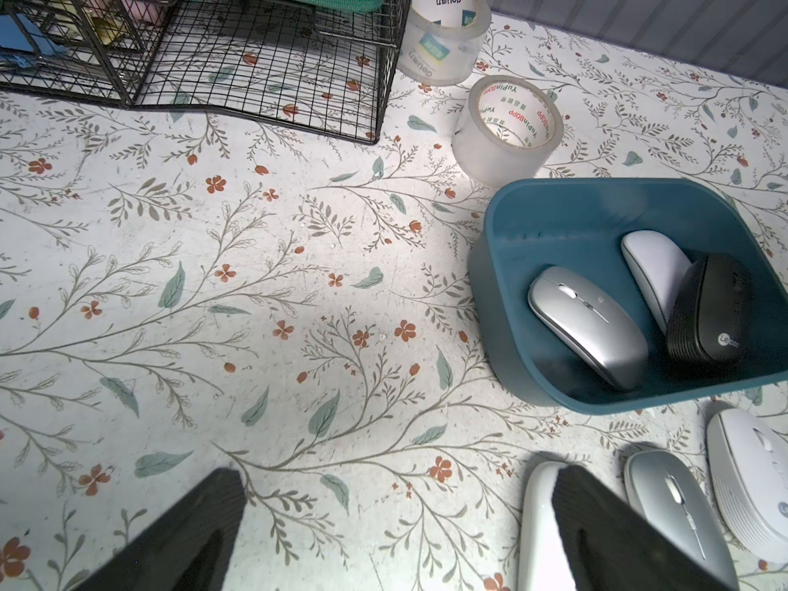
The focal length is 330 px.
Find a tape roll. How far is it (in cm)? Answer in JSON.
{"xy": [517, 128], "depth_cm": 35.7}
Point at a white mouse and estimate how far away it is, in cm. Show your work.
Location: (658, 263)
Endpoints: (639, 287), (690, 261)
Apparent span = √((690 - 639)² + (287 - 261)²) = 57 px
Actual span ≈ 5.5 cm
Distance from the camera = focal length × actual span / apparent span = 330 × 5.5 / 57 = 31.8 cm
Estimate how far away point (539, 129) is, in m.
0.335
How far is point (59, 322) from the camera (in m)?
0.221
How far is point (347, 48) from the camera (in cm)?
36.8
